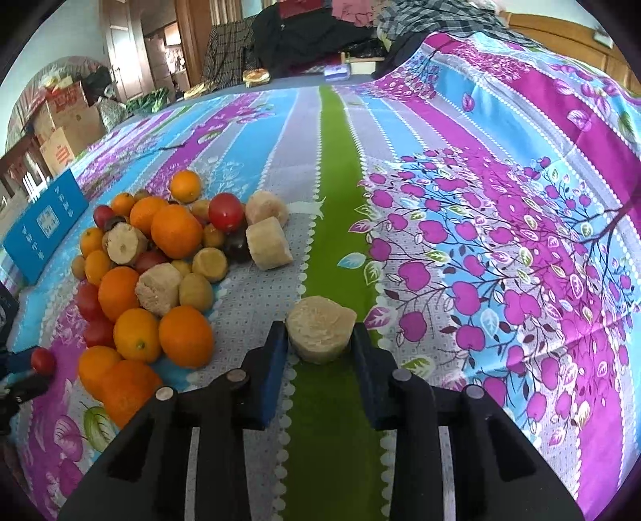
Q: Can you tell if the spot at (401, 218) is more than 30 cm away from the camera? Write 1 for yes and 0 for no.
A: 0
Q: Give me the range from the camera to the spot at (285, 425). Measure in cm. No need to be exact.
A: Around 10 cm
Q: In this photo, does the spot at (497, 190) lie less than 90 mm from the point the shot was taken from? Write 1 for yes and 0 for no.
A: 0
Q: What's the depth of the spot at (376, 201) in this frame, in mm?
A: Around 199 mm
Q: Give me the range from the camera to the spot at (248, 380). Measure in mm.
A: Around 75 mm
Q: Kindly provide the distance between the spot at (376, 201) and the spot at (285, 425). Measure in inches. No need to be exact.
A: Around 7 in
